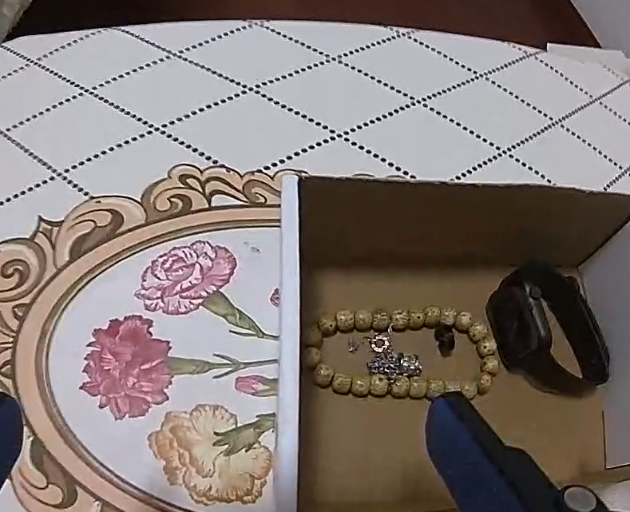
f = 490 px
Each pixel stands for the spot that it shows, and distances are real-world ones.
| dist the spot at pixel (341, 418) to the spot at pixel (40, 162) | 22 cm. |
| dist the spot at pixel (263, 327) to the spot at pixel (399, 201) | 8 cm. |
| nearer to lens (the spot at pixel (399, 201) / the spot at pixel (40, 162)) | The spot at pixel (399, 201). |
